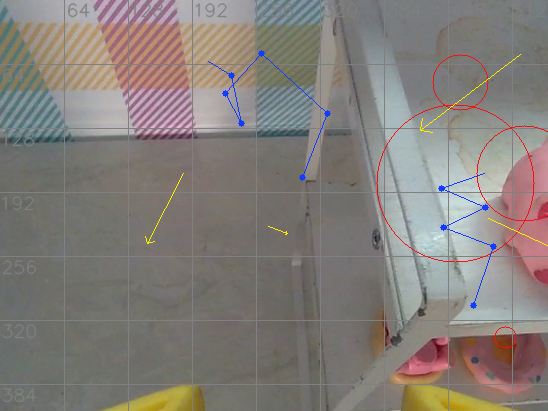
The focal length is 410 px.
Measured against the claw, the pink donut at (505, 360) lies right.
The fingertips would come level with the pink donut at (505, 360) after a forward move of 16 cm.
